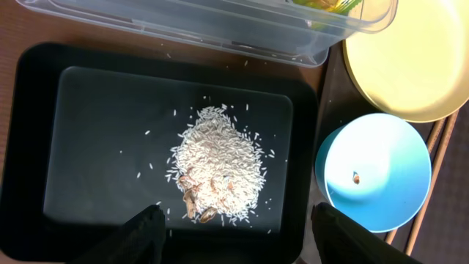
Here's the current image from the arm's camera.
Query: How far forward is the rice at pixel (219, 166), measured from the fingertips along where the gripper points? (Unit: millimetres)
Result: About 144 mm.
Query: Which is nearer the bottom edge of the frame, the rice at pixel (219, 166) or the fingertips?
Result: The fingertips are closer to the bottom edge than the rice at pixel (219, 166).
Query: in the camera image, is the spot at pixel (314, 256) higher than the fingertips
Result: No.
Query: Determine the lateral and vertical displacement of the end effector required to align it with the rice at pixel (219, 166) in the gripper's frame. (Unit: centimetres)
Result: Aligning the claw with the rice at pixel (219, 166) in the gripper frame takes 1.8 cm left and 7.4 cm down.
